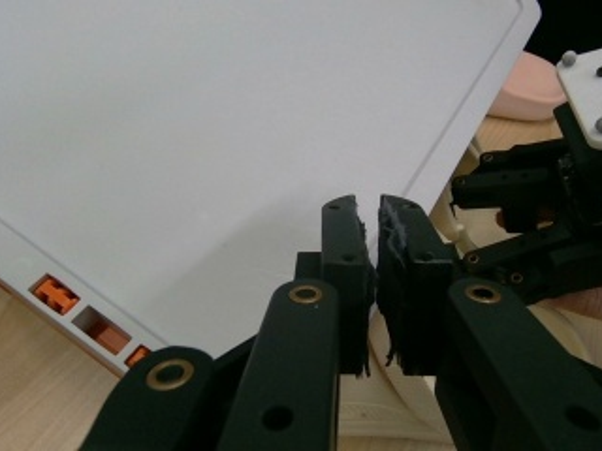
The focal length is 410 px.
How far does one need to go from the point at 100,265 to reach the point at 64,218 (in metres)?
0.016

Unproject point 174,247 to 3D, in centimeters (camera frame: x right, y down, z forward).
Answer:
(-3.3, 0.6, 10.8)

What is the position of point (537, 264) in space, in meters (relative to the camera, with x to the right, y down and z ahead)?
(0.111, 0.018, 0.185)

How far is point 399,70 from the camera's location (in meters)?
0.155

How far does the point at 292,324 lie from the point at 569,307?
0.658ft

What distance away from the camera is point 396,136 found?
0.456 ft

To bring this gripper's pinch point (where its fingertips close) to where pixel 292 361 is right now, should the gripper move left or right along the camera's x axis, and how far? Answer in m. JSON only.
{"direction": "left", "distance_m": 0.018}

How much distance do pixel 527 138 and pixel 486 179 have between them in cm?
23.7

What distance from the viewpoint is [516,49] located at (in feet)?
0.566

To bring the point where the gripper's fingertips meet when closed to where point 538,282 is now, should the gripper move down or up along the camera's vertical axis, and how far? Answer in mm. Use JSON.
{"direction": "down", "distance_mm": 24}

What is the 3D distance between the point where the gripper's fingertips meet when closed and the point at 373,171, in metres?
0.029

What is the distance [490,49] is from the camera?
0.556ft

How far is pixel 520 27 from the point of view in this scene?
0.592ft

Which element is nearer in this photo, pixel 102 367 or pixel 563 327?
pixel 102 367

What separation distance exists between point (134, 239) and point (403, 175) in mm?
82

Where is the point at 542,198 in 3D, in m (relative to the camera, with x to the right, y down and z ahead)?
(0.129, -0.015, 0.209)

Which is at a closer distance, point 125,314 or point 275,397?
point 275,397

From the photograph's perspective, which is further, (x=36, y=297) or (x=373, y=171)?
(x=373, y=171)

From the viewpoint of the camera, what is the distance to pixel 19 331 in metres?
0.246

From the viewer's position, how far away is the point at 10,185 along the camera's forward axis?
0.107m

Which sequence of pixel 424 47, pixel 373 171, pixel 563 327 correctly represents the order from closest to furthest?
pixel 373 171
pixel 424 47
pixel 563 327

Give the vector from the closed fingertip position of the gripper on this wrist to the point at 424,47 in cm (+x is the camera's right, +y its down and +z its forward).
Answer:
(3.3, -7.5, 5.3)

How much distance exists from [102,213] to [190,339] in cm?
4.1

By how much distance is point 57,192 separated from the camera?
10.9 centimetres

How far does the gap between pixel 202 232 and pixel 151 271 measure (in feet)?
0.054

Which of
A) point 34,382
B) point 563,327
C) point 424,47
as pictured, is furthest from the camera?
point 563,327

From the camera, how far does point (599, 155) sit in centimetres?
15.9
